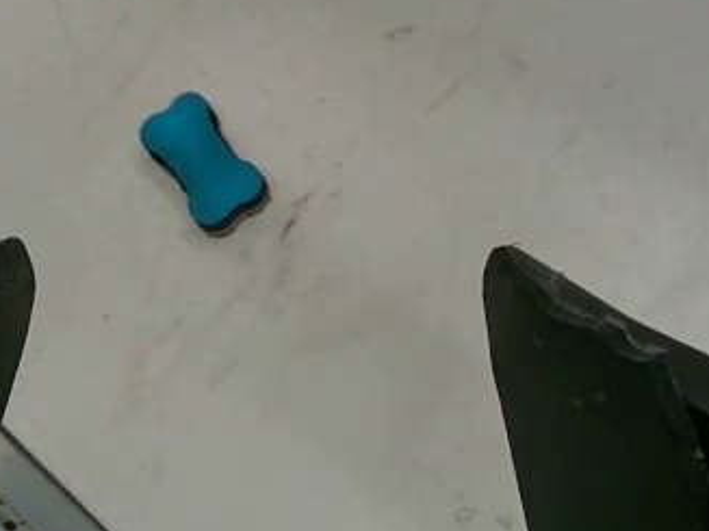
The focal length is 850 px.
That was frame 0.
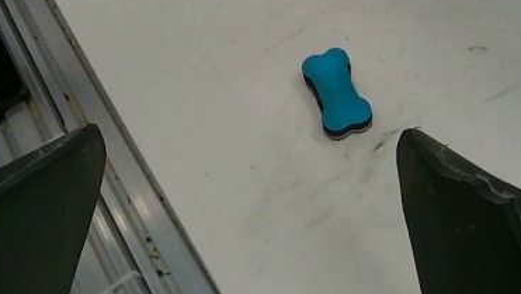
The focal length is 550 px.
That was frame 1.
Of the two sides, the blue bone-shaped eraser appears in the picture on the right.
